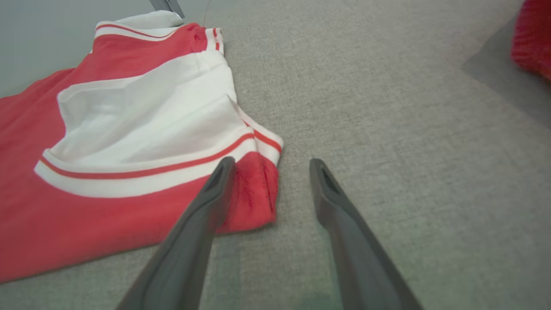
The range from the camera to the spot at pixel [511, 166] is 9.0 centimetres.
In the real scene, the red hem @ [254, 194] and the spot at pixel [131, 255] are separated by 7.0 centimetres, point to point.
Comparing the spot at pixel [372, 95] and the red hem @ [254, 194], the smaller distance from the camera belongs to the red hem @ [254, 194].
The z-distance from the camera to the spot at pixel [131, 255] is 10.6 centimetres.
